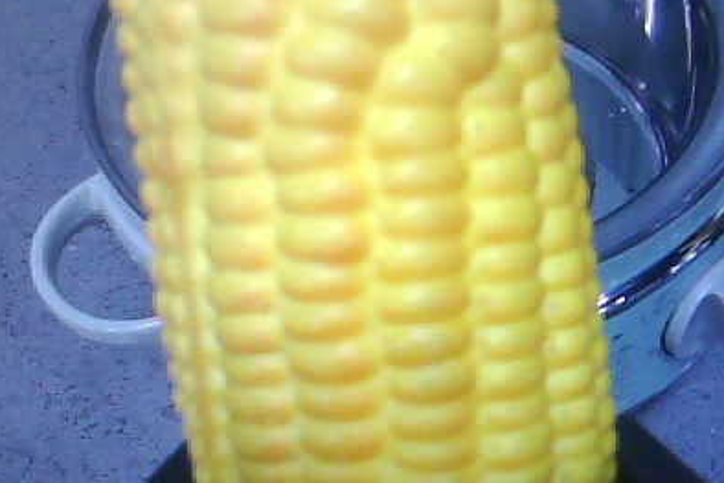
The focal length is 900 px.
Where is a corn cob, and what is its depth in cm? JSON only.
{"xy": [351, 112], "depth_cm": 7.9}
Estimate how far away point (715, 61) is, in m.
0.288
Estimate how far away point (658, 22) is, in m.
0.346
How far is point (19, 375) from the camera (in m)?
0.401
